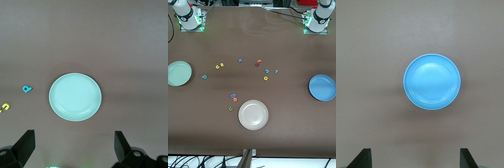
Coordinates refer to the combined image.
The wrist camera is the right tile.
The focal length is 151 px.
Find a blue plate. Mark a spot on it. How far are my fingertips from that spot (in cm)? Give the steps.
Where the fingertips would meet: at (416, 151), depth ≈ 16.4 cm
Blue plate: at (432, 81), depth ≈ 53.7 cm
Ahead = object depth - fingertip depth = 53.7 - 16.4 = 37.3 cm
Right of the fingertips ≈ 3.4 cm
Down from the fingertips ≈ -10.9 cm
Straight-line distance = √(ahead² + right² + down²) = √(37.3² + 3.4² + (-10.9)²) = 39.0 cm
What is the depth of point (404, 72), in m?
0.535
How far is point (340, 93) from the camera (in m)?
0.552
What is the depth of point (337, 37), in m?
0.503
